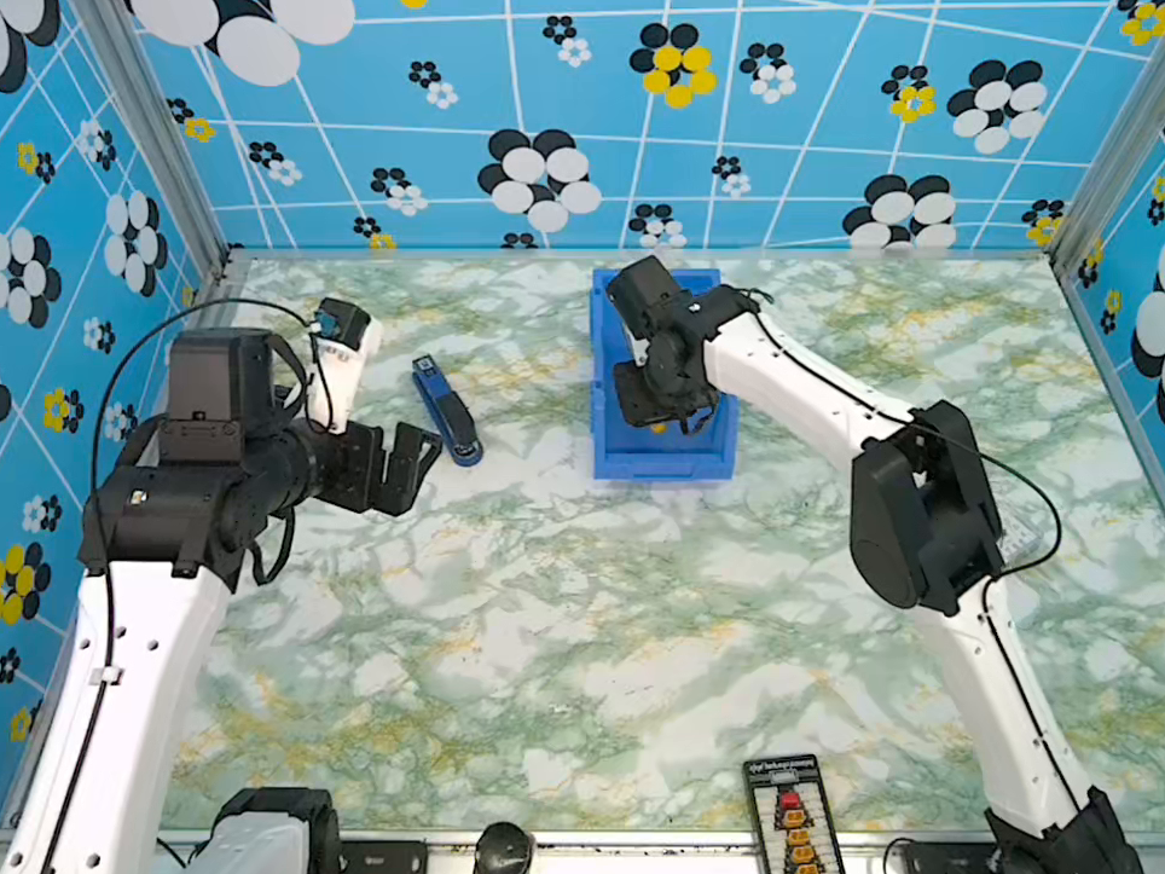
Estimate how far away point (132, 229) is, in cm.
107.2
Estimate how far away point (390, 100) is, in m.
1.090
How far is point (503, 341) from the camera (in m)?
1.133
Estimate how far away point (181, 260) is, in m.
1.203
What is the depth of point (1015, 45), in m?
1.012
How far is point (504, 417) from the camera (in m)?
1.062
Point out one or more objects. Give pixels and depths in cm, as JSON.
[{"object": "black round knob", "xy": [504, 854], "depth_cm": 67.5}]
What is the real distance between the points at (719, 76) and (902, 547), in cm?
66.4
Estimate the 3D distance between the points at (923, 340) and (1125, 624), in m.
0.386
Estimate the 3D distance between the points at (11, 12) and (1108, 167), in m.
1.238
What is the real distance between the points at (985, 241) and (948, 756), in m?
0.703
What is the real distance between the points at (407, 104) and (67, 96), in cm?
36.4
